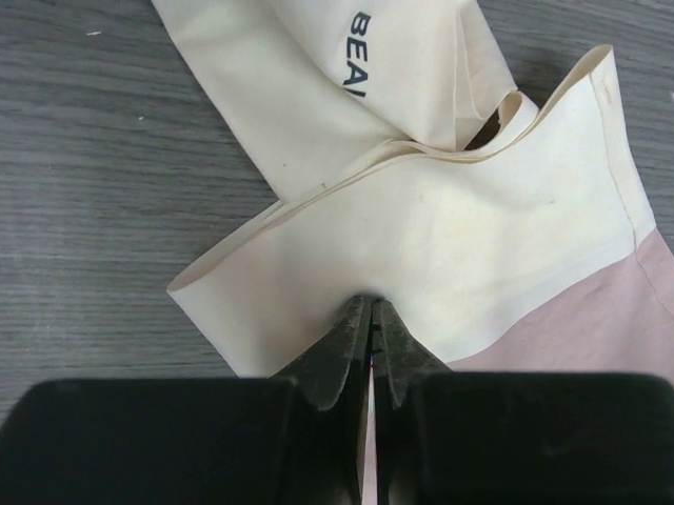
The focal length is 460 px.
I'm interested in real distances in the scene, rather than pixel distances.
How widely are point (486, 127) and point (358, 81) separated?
0.154ft

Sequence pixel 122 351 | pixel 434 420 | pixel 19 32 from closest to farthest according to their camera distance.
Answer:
pixel 434 420
pixel 19 32
pixel 122 351

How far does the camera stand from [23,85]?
118 mm

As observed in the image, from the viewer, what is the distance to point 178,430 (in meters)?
0.033

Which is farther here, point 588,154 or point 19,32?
point 588,154

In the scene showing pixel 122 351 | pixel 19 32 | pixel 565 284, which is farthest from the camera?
pixel 565 284

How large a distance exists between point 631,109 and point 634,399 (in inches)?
6.38

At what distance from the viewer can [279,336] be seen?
5.68 inches

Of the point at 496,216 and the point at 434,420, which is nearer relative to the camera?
the point at 434,420

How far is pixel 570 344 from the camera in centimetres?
17.2

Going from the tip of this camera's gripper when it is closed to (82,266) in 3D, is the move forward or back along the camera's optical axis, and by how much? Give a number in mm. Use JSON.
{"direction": "back", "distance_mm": 18}

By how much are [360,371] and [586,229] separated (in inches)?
4.37

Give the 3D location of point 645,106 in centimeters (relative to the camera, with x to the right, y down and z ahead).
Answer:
(11.2, -5.3, 15.6)

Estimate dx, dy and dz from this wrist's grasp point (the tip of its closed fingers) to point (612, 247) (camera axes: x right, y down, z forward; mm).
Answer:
(93, -21, 13)

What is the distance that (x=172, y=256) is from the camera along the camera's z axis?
135 millimetres

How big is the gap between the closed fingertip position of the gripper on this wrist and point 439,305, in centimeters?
2.4

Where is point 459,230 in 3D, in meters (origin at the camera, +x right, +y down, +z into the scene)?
(0.040, -0.007, 0.145)

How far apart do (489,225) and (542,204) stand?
0.020m

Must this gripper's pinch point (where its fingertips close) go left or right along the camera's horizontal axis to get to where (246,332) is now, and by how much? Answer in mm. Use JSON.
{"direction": "left", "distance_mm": 38}

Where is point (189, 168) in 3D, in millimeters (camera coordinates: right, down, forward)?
(-41, -23, 130)

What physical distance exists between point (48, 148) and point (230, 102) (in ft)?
0.155

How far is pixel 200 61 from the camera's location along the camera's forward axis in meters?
0.121

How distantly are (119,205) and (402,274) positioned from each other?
0.277 ft

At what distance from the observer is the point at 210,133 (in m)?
0.129

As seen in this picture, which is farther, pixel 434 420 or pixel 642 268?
pixel 642 268

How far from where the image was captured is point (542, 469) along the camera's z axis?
0.029 meters

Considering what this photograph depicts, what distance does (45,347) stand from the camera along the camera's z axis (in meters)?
0.134
